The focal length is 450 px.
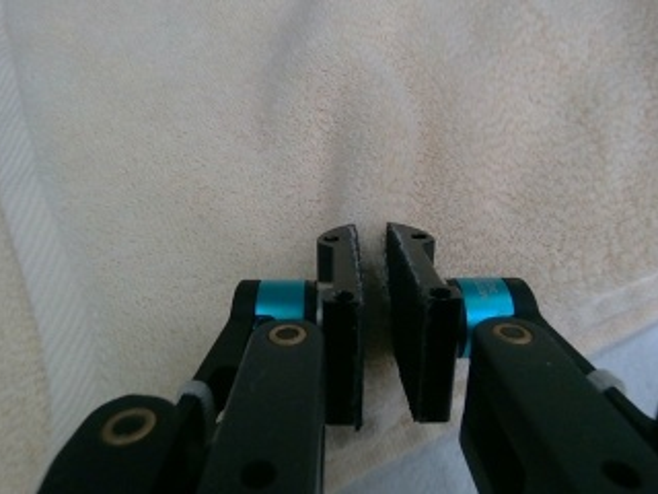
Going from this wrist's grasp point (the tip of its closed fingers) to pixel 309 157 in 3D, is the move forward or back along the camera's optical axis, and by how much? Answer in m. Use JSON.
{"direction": "forward", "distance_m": 0.031}

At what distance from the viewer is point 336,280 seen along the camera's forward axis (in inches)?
3.24

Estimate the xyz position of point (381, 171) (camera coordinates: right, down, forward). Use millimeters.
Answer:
(16, -23, 140)

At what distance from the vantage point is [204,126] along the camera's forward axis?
0.491 feet

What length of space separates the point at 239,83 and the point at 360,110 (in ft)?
0.145

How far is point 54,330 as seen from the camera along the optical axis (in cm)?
12.3

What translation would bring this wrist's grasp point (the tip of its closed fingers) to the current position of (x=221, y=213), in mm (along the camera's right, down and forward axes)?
(-41, -17, 24)

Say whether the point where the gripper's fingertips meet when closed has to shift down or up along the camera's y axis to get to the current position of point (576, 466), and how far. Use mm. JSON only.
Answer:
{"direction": "down", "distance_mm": 17}

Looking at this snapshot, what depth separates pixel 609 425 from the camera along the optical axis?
0.173 ft

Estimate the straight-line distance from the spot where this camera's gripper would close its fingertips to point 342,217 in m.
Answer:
0.027

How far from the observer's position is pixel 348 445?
0.108 meters

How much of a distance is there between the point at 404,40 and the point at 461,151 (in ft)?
0.167

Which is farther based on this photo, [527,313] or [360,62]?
[360,62]

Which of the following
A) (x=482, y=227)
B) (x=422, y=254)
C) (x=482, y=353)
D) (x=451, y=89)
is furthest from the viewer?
(x=451, y=89)

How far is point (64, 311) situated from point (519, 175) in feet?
0.457

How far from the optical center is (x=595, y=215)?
5.16 inches

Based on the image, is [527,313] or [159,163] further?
[159,163]

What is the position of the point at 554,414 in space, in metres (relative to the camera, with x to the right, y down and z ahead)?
(0.027, 0.020, 0.054)

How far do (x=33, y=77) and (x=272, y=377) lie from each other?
165 millimetres

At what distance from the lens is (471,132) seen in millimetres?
144

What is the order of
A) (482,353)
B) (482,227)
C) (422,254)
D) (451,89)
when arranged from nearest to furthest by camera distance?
(482,353), (422,254), (482,227), (451,89)

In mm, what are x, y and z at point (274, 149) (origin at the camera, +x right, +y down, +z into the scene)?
(-18, -32, 145)

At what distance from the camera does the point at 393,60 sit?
15.8cm

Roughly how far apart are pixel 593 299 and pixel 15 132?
0.626ft

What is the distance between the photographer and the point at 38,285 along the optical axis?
0.422 ft

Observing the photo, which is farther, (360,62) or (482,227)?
(360,62)

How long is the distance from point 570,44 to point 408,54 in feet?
0.188
